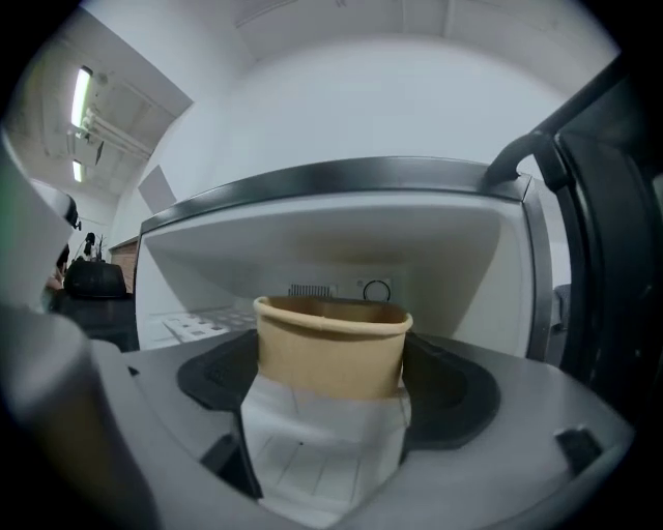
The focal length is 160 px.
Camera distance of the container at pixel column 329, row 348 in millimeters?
Roughly 65 mm.
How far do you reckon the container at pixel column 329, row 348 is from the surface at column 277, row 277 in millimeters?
Roughly 251 mm.
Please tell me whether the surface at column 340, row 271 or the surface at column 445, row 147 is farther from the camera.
The surface at column 445, row 147.
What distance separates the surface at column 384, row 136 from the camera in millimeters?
Roughly 357 mm.
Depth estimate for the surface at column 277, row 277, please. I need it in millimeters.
Roughly 293 mm.
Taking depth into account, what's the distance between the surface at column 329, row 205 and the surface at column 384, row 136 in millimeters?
Roughly 455 mm.
